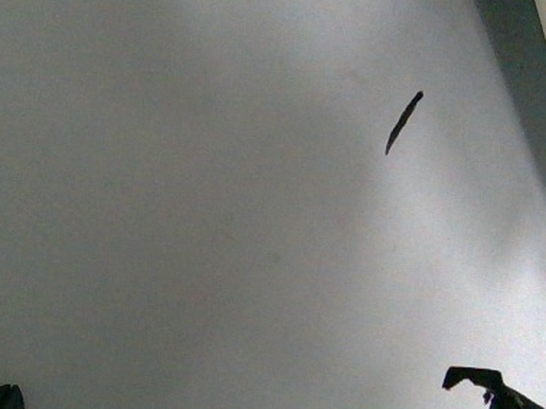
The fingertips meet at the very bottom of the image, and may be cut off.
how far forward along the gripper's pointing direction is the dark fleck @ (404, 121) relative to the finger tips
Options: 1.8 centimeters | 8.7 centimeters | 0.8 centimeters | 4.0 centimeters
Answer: 8.7 centimeters
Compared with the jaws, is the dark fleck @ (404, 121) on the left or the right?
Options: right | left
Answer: right
